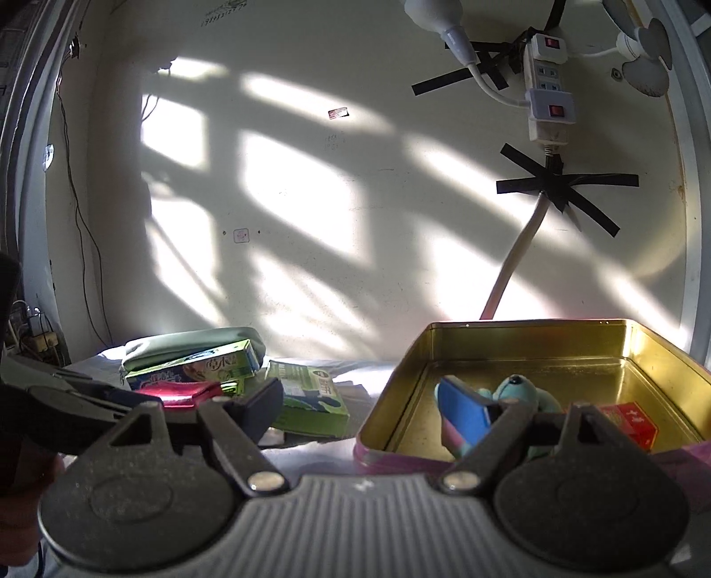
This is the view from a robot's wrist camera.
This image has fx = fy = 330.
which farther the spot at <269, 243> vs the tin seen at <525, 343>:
spot at <269, 243>
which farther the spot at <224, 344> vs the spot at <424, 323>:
spot at <424, 323>
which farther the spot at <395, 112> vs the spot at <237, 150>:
spot at <237, 150>
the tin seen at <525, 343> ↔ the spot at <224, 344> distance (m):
0.407
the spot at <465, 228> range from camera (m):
0.436
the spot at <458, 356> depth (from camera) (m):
0.451
